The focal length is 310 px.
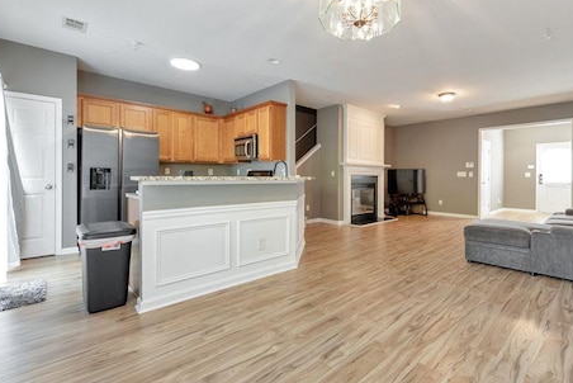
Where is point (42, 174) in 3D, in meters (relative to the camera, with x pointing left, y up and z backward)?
(3.00, 0.24, -4.35)

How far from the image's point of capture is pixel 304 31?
127 inches

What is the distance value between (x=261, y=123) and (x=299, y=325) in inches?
146

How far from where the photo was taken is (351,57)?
391 centimetres

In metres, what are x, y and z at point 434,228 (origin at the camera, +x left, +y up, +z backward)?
(-3.03, -0.75, -5.93)

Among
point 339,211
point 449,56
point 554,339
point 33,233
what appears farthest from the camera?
point 339,211

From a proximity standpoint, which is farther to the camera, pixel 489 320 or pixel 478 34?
pixel 478 34

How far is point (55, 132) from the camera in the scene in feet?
14.3

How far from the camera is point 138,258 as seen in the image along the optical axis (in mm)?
2733

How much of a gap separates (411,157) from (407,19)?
6250mm

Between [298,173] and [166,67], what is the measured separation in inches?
135

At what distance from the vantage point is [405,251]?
165 inches

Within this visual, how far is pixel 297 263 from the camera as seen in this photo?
3650 mm

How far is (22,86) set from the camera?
4172 millimetres

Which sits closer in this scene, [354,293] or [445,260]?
[354,293]

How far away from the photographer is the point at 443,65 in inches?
155

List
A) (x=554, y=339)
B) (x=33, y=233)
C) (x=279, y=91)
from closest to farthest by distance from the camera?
(x=554, y=339), (x=33, y=233), (x=279, y=91)

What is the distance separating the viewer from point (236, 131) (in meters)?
6.01

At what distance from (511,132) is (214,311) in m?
9.87

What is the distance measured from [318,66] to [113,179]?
3295mm

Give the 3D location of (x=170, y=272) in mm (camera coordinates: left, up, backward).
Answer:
(922, -654, -2753)

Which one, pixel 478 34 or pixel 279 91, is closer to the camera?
pixel 478 34

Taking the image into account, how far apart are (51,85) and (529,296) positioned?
231 inches
